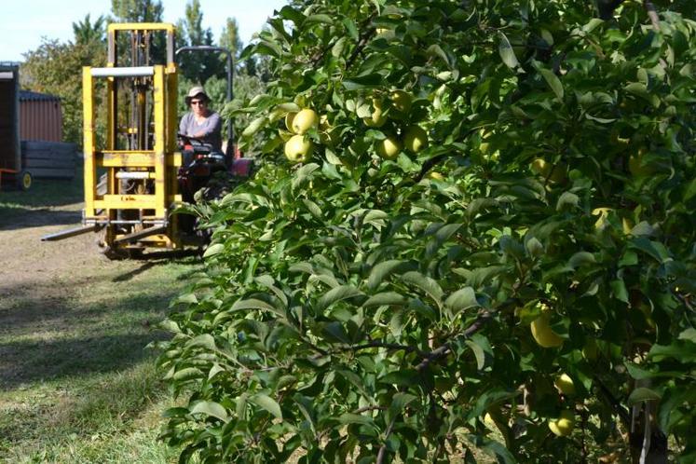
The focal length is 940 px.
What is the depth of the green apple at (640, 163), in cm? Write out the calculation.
Opposite edges: (637, 151), (648, 175)
Actual size: about 5.5 cm
Apparent size = sqrt((648 - 637)^2 + (175 - 151)^2) = 26 px
Distance = focal length * actual size / apparent size = 940 * 5.5 / 26 = 198.8 cm
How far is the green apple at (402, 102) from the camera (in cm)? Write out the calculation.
Opposite edges: (400, 90), (401, 111)
Actual size: about 4.5 cm
Apparent size = sqrt((401 - 400)^2 + (111 - 90)^2) = 21 px
Distance = focal length * actual size / apparent size = 940 * 4.5 / 21 = 201.4 cm
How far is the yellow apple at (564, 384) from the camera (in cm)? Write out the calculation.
Opposite edges: (564, 373), (564, 394)
Actual size: about 4.7 cm
Apparent size = 394 - 373 = 21 px
Distance = focal length * actual size / apparent size = 940 * 4.7 / 21 = 210.4 cm
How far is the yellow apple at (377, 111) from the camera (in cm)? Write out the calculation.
Opposite edges: (374, 98), (374, 126)
Actual size: about 5.8 cm
Apparent size = 126 - 98 = 28 px
Distance = focal length * actual size / apparent size = 940 * 5.8 / 28 = 194.7 cm
